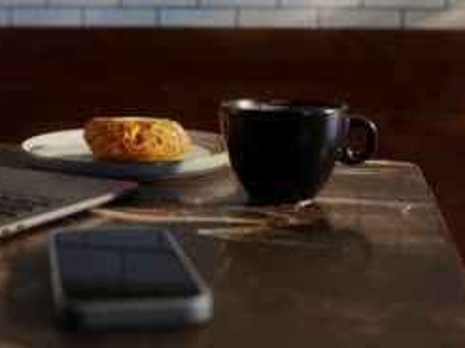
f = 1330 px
the white plate located at column 86, row 163 distance from viewpoint (metres) = 1.093
straight-line distance the smartphone located at column 123, row 278 to the black coffee mug located at column 290, row 144 (metres) = 0.263
the white plate located at column 86, row 163 → the glazed donut located at column 135, row 139 length (metres) = 0.050
more distant of the smartphone located at column 123, row 278 / the glazed donut located at column 135, row 139 = glazed donut
